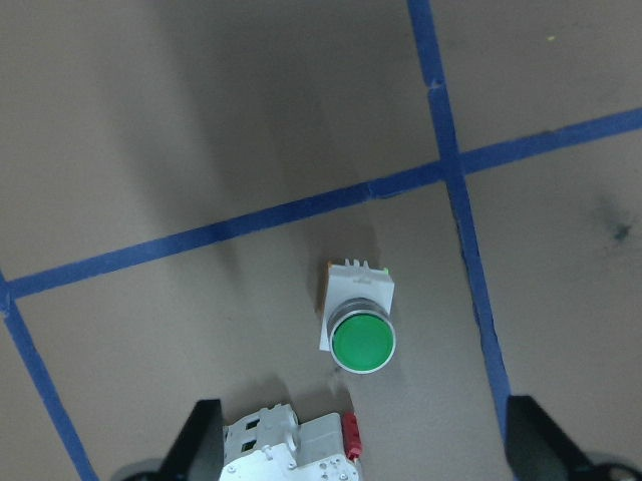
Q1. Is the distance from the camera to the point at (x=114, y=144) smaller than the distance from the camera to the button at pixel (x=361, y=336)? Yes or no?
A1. No

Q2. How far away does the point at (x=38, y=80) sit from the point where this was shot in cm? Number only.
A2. 21.5

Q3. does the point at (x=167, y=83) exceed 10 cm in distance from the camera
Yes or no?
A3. Yes

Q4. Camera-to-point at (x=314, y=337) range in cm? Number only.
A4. 24.8

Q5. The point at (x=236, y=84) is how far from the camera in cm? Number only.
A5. 21.8

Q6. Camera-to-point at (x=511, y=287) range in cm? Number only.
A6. 24.5

